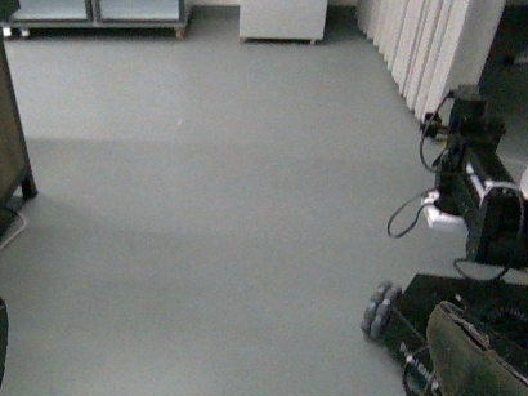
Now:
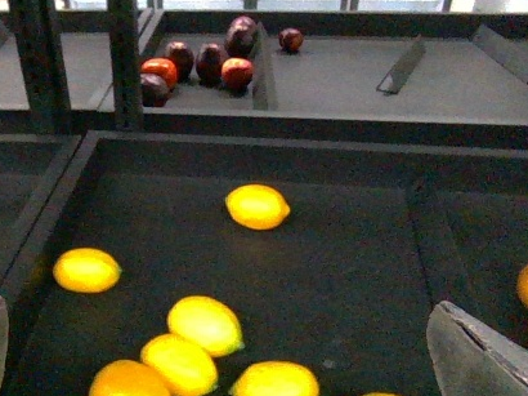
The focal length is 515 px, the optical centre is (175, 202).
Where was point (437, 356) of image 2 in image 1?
on the gripper
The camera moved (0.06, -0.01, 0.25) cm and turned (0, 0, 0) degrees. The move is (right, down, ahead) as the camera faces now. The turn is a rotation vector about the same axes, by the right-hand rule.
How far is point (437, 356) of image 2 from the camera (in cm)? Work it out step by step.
In image 1: it moves with the camera, so can't triangulate
Depth by eye ≈ 9.7 cm
